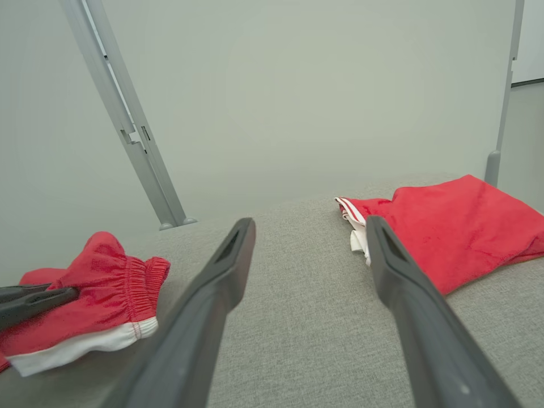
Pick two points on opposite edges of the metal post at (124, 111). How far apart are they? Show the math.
True size ≈ 7.8 cm
Edges: (110, 118), (140, 105)
Apparent size = √((140 - 110)² + (118 - 105)²) = 33 px
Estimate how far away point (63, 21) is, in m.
0.557
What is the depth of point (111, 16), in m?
0.567
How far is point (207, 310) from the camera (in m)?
0.071
